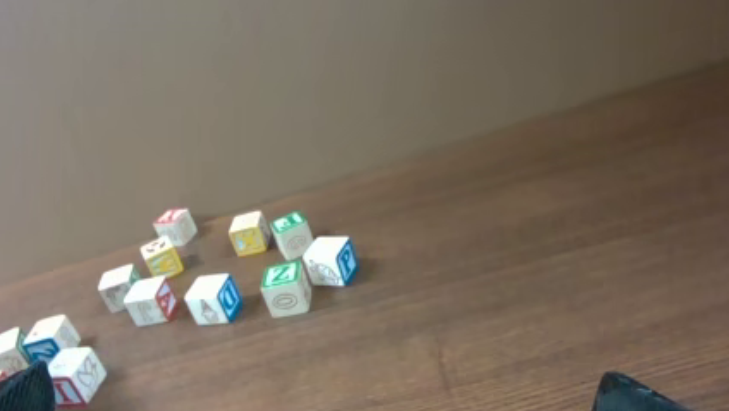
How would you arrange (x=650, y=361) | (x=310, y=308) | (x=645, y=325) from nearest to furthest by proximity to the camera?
1. (x=650, y=361)
2. (x=645, y=325)
3. (x=310, y=308)

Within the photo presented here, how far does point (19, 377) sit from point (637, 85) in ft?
2.276

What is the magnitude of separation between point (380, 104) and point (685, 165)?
0.292m

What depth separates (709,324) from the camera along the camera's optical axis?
33.0cm

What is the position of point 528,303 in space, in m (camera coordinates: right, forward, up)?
(0.108, 0.380, -0.065)

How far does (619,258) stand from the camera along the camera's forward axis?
0.398 metres

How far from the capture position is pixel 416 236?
0.489 meters

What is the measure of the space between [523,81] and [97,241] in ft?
1.701

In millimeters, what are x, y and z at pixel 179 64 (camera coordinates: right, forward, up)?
(-191, 559, 145)

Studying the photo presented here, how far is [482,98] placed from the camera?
0.629 meters

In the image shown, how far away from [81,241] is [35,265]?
0.214ft

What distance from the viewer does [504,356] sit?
0.344 meters

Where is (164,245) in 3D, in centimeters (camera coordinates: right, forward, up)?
(-19.6, 53.3, -3.9)

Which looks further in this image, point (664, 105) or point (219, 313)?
point (664, 105)

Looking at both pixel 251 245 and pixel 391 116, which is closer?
pixel 251 245

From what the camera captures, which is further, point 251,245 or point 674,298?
point 251,245

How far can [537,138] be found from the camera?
60.1cm

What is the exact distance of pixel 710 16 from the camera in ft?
2.067

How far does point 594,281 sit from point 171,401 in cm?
30.0

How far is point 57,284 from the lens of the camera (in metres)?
0.589

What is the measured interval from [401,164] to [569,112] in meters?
0.196

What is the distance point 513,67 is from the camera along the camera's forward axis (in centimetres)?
62.0

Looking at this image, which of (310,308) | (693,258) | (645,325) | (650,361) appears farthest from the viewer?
(310,308)
